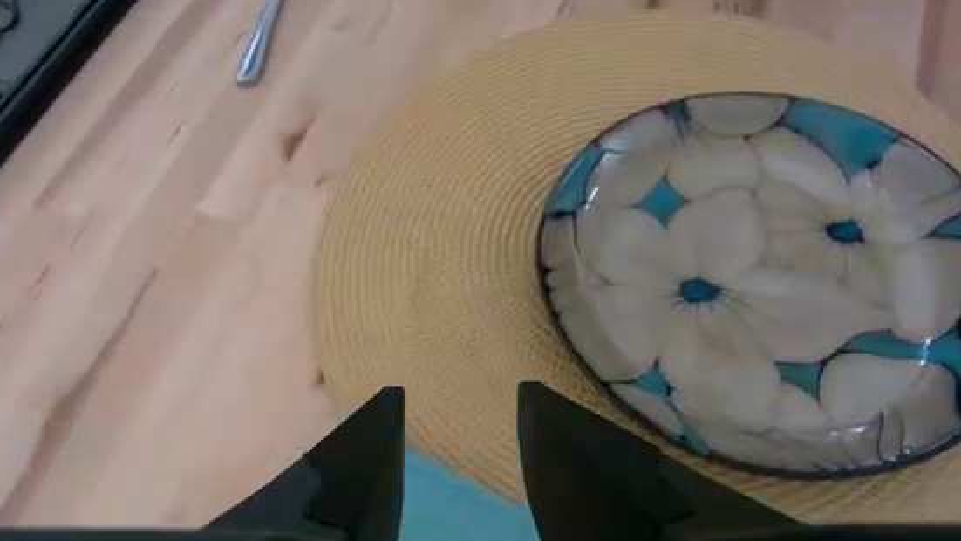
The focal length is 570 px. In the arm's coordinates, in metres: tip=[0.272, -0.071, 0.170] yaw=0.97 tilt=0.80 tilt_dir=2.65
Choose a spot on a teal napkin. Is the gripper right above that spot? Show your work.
Teal napkin: pixel (468, 533)
Going straight down, the gripper lands at: (474, 511)
Offset right in the image ≈ -0.003 m
Offset up in the image ≈ -0.009 m
Image right, in the arm's axes = (cos(yaw), sin(yaw)) = (cos(0.97), sin(0.97)) = (0.565, 0.825)
Image up, in the arm's axes = (-sin(yaw), cos(yaw)) = (-0.825, 0.565)
Move = offset right · image right + offset up · image up = -0.003 · (0.565, 0.825) + (-0.009) · (-0.825, 0.565) = (0.006, -0.008) m
Goal = tip + move = (0.272, -0.071) + (0.006, -0.008) = (0.278, -0.079) m
Length of the move = √(0.006² + (-0.008)²) = 0.010 m
Lined up (within 0.02 m)? 0.010 < 0.02, so yes
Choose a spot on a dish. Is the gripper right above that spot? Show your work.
Dish: pixel (750, 245)
Going straight down, the gripper lands at: (474, 511)
Offset right in the image ≈ 0.152 m
Offset up in the image ≈ 0.130 m
Image right, in the arm's axes = (cos(yaw), sin(yaw)) = (cos(0.97), sin(0.97)) = (0.565, 0.825)
Image up, in the arm's axes = (-sin(yaw), cos(yaw)) = (-0.825, 0.565)
Move = offset right · image right + offset up · image up = 0.152 · (0.565, 0.825) + 0.130 · (-0.825, 0.565) = (-0.021, 0.199) m
Goal = tip + move = (0.272, -0.071) + (-0.021, 0.199) = (0.251, 0.128) m
Length of the move = √((-0.021)² + 0.199²) = 0.200 m
Lined up (within 0.02 m)? 0.200 ≥ 0.02, so no
